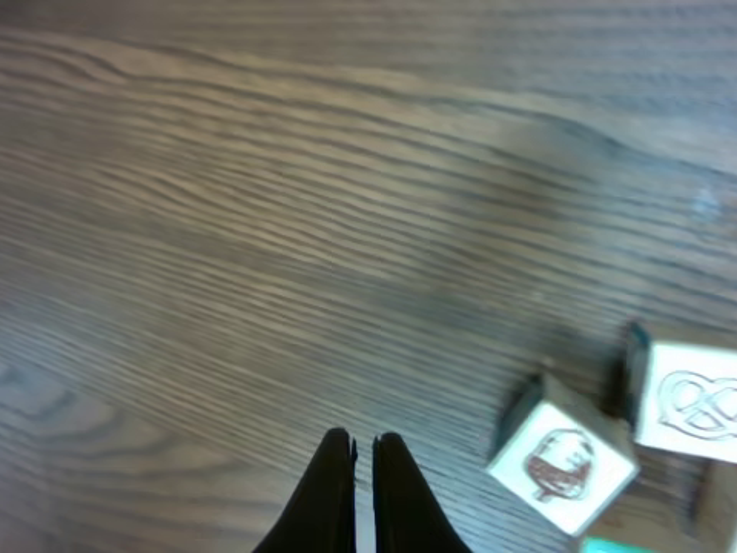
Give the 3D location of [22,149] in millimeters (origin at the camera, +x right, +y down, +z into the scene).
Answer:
(-160, -59, 231)

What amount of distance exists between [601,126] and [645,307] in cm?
5.9

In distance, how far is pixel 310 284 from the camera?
192mm

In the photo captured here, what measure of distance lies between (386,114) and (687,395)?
0.127 metres

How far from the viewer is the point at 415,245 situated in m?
0.177

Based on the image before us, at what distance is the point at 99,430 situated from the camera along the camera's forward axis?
0.234 m

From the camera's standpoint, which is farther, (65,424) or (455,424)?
(65,424)

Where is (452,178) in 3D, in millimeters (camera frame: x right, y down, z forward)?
(29, -34, 171)

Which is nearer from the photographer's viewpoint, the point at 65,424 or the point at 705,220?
the point at 705,220

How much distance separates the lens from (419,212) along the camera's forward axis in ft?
0.576

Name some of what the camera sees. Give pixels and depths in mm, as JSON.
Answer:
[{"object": "pretzel-marked cube", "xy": [702, 401], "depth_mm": 127}]

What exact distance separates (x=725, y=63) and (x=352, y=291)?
0.137 metres

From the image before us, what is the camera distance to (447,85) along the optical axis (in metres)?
0.168

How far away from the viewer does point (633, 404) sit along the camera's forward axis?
141 mm

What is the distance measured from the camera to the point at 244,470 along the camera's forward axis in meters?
0.211

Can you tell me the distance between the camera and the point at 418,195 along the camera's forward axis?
0.175 m

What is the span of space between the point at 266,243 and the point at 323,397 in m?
0.064

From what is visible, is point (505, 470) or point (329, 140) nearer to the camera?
point (505, 470)
